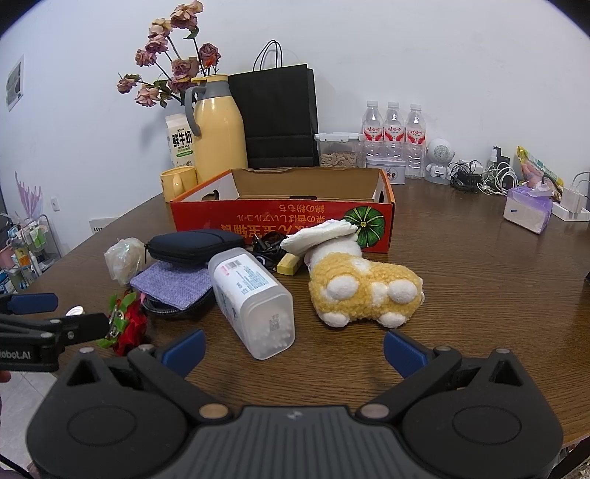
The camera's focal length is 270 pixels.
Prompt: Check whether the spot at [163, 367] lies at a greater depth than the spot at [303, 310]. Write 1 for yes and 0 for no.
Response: 0

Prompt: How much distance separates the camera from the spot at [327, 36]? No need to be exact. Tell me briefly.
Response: The camera is 59 centimetres from the spot at [327, 36].

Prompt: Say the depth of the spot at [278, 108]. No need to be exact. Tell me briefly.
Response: The camera is 65 centimetres from the spot at [278, 108].

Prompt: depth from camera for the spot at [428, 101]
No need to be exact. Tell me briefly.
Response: Looks like 63 centimetres.

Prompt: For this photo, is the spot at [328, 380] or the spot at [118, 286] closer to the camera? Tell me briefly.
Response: The spot at [328, 380] is the nearer one.

